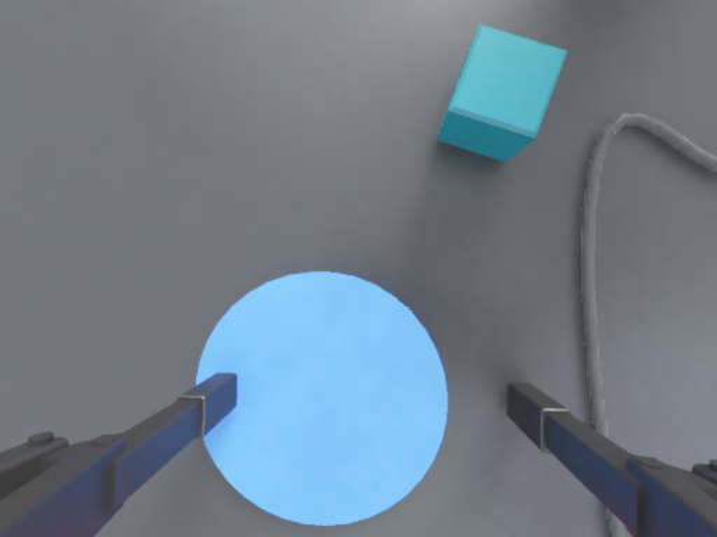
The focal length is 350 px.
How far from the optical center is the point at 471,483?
0.461 feet

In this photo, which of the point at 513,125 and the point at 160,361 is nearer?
the point at 513,125

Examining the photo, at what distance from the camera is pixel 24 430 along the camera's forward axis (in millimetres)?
154

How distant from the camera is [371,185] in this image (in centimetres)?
14.2

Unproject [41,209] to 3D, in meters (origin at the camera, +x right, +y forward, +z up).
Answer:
(-0.138, 0.152, 0.026)

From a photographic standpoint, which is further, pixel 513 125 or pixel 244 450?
pixel 244 450

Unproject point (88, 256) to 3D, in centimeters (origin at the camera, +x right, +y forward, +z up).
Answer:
(-11.6, 15.1, 0.5)

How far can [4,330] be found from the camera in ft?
0.507

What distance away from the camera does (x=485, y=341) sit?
0.139 meters

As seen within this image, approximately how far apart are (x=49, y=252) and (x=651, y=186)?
9.80 inches

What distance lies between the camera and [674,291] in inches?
5.28

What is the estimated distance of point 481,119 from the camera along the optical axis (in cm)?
11.1

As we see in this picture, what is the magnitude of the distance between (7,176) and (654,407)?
0.934 ft

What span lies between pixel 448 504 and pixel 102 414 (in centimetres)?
15.1

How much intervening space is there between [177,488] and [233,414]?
4.4 cm

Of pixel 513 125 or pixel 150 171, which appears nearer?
pixel 513 125

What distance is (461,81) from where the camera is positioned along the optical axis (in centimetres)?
11.1
